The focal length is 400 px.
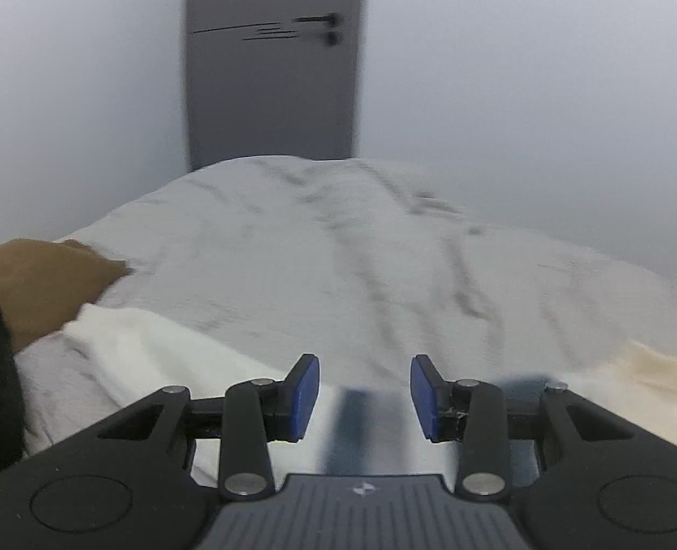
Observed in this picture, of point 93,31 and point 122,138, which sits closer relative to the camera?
point 93,31

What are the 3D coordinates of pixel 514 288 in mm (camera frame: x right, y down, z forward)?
(271, 21, 579)

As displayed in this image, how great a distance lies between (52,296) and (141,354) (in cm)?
16.6

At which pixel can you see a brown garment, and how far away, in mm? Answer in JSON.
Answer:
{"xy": [39, 281], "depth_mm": 429}

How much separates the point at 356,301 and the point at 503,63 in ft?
3.124

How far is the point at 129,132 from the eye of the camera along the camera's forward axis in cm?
164.0

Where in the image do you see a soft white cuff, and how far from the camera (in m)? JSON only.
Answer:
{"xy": [151, 341], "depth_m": 0.442}

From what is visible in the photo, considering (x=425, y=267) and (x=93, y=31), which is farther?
(x=93, y=31)

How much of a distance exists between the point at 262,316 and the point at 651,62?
117.2 centimetres

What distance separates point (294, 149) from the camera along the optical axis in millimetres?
1629

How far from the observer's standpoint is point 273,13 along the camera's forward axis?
4.532 feet

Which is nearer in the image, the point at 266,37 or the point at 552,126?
the point at 552,126

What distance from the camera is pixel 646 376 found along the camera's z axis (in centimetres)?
39.3

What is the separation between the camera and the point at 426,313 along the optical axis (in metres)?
0.513

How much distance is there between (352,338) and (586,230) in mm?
986

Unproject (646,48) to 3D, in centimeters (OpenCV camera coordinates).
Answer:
(83.8, -63.0, 72.6)

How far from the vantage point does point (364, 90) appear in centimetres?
134.3

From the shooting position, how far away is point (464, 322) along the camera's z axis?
0.502 meters

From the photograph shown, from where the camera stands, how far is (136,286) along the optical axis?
0.542 meters
